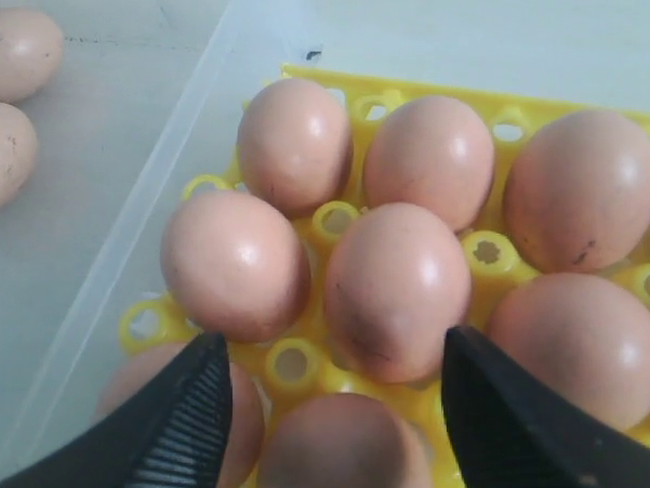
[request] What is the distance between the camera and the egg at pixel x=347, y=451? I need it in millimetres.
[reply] About 116 mm from the camera.
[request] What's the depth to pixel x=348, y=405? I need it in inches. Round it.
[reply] Somewhere near 5 in.
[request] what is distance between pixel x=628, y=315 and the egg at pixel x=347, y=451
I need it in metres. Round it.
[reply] Just about 0.07 m.
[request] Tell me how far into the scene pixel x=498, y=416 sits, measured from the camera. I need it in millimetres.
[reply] Roughly 87 mm from the viewpoint.
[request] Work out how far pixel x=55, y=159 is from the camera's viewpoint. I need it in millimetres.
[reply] Roughly 275 mm from the viewpoint.
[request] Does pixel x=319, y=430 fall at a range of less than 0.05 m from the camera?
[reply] nope
